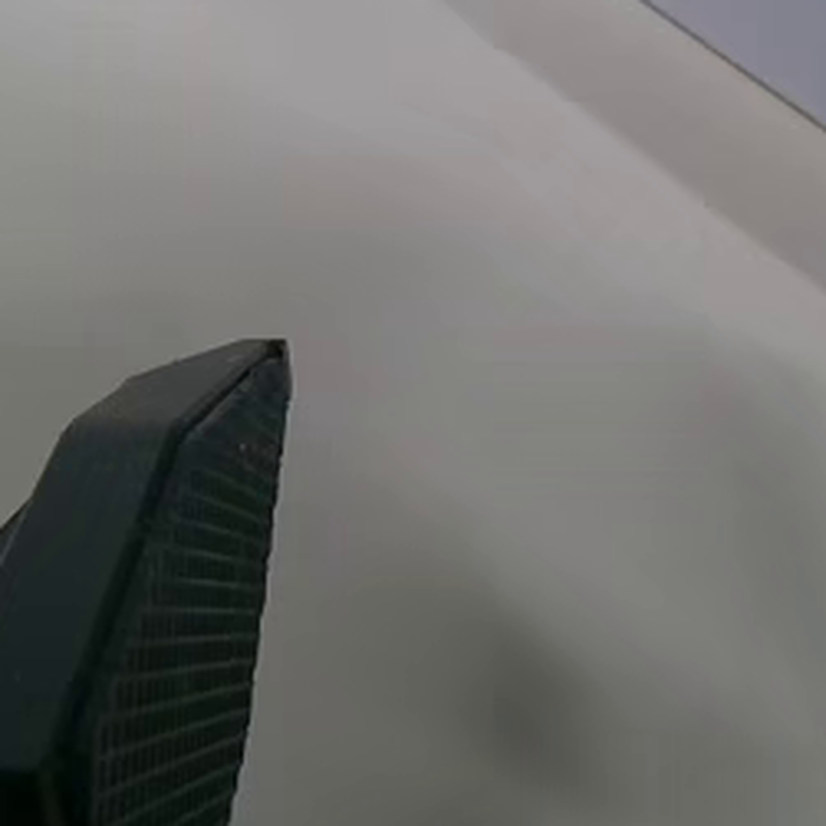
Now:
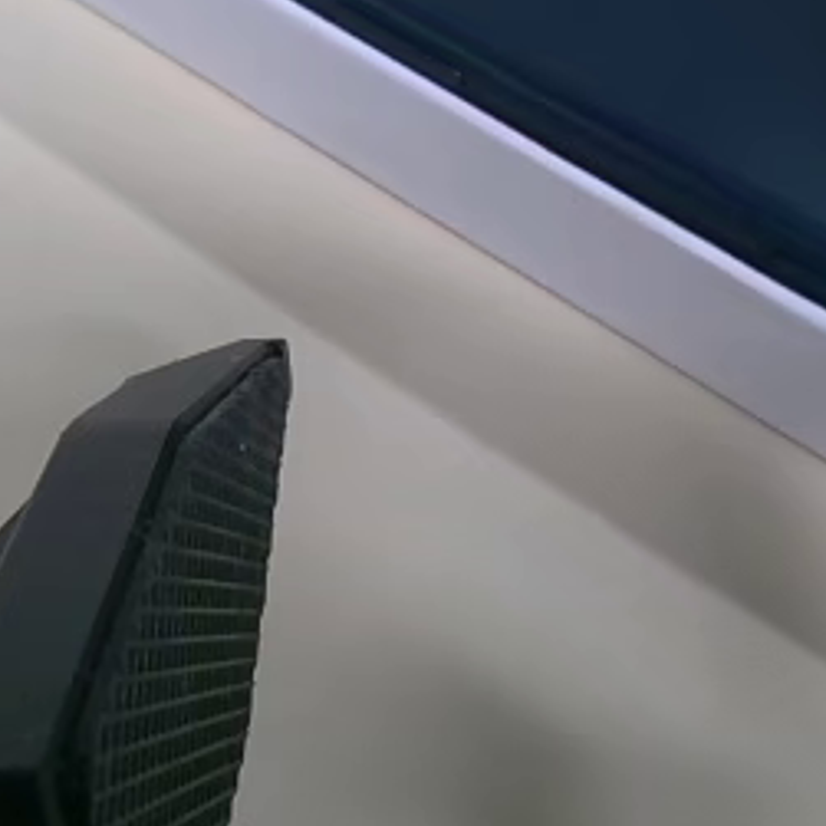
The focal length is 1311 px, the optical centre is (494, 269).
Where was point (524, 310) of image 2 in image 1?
[737, 87]
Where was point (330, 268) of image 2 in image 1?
[571, 30]
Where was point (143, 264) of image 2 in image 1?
[410, 7]
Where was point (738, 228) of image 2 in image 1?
out of view
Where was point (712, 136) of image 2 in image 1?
out of view
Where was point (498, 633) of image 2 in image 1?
[703, 330]
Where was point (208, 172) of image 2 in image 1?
out of view
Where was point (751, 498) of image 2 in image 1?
out of view
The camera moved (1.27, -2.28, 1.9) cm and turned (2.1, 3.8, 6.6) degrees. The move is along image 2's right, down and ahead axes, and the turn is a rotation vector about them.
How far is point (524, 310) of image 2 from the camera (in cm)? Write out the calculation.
In image 1: (737, 87)
Lens distortion: small
Without the rotation = (737, 87) rotated by (-2.1, -3.8, -6.6) degrees = (628, 116)
Shift in y = 116 - 310 = -194 px
Pixels from centre = 116 - 269 = -153 px
Depth = (focal length * move down - pixels from centre * move ahead) / shift = (1311 * (-2.28) - (-153) * 1.9) / (-194) = (-2989.08 - (-290.7)) / (-194) = -2698.38 / (-194) = 13.9 cm
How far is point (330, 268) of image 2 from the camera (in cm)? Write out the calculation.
In image 1: (571, 30)
Lens distortion: small
Without the rotation = (571, 30) rotated by (-2.1, -3.8, -6.6) degrees = (459, 77)
Shift in y = 77 - 268 = -191 px
Pixels from centre = 77 - 269 = -192 px
Depth = (focal length * move down - pixels from centre * move ahead) / shift = (1311 * (-2.28) - (-192) * 1.9) / (-191) = (-2989.08 - (-364.8)) / (-191) = -2624.28 / (-191) = 13.7 cm
